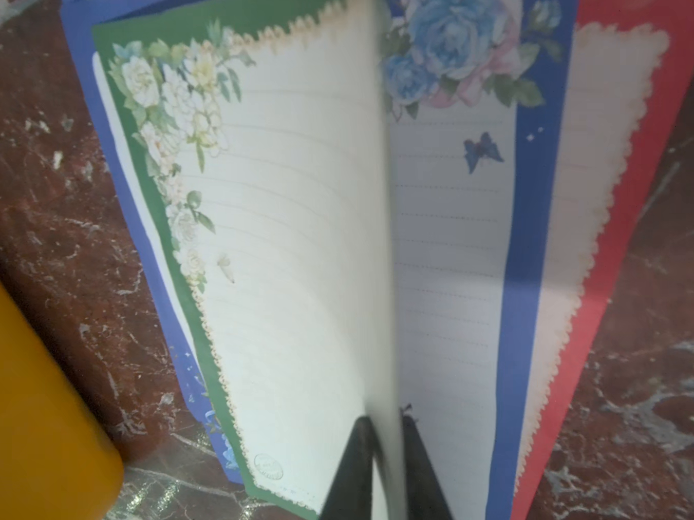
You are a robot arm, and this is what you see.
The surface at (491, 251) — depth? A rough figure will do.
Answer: 11 centimetres
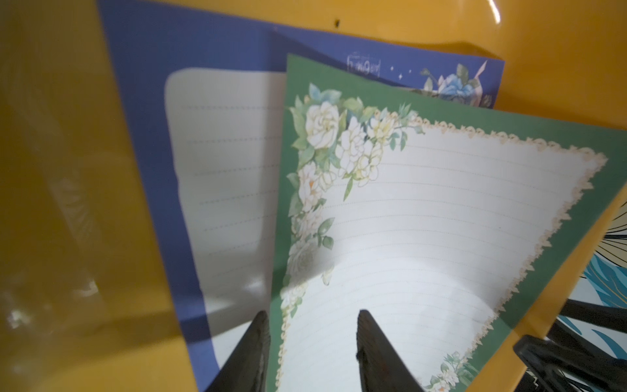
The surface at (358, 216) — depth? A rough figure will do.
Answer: 10 centimetres
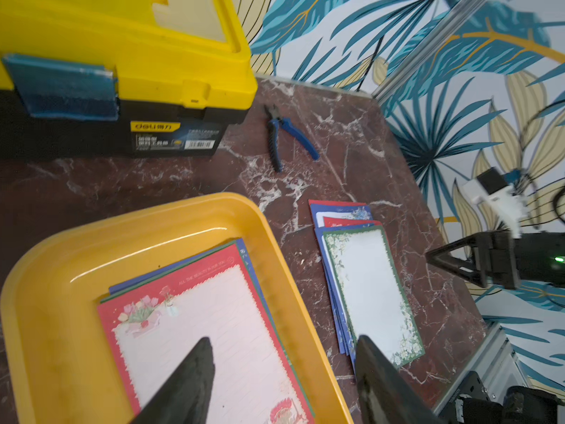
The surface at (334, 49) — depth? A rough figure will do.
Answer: 59 centimetres
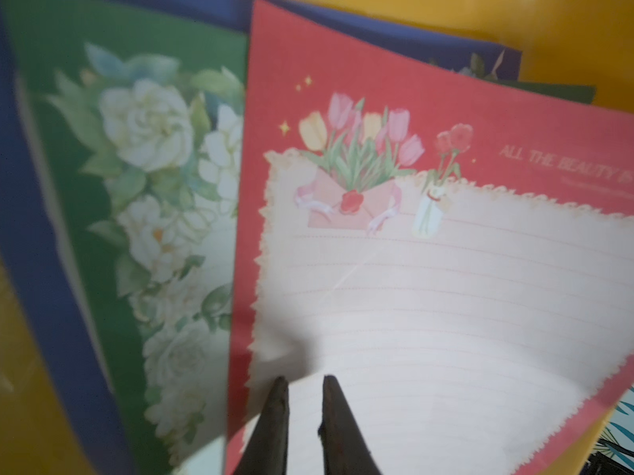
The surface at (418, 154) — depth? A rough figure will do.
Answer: 8 centimetres
